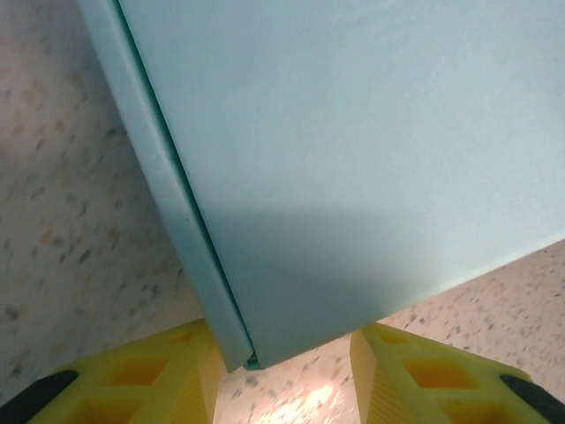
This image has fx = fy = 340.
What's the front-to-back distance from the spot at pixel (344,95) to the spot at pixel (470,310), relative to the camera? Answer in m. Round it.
0.09

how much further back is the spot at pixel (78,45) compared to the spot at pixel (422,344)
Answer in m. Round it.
0.03

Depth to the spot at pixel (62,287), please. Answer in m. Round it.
0.10

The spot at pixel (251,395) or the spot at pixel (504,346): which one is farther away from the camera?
spot at pixel (504,346)

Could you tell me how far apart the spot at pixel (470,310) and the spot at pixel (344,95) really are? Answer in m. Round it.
0.14

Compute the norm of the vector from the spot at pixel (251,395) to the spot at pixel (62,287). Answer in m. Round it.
0.07

